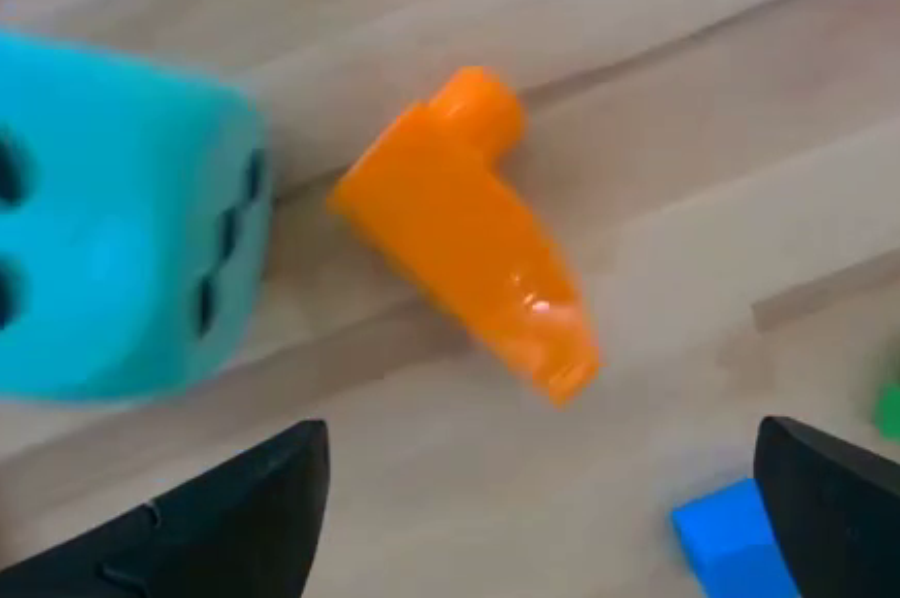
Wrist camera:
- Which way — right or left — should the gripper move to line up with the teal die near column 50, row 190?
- Left
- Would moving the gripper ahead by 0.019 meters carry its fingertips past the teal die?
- No
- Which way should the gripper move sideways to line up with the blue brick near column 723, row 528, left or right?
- Right
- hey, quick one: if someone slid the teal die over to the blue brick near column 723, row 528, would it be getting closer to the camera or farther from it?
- Farther
